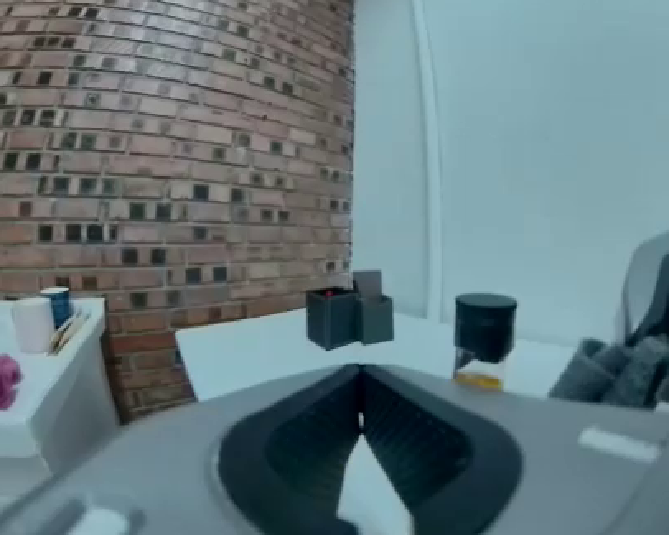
### For my depth test, please say which of point [495, 241] and point [297, 320] is the farther object. Reply in plain English.
Ranking point [495, 241] and point [297, 320] by depth, the farther comes out as point [297, 320].

### Distance, point [378, 333] to point [297, 320] (centimetres)? Reply in plain English.
The segment joining point [378, 333] and point [297, 320] has a length of 25.8 centimeters.

### Tell me if point [477, 346] is beyond 20 centimeters from the camera. Answer yes or no.
no

### Tell me the distance from the viewpoint to point [165, 162]. (in centimetres) Reply in plain English.
The scene depth at point [165, 162] is 57.7 centimeters.

### Is point [378, 333] less than 90 centimeters away from where the picture was taken? Answer yes or no.
yes

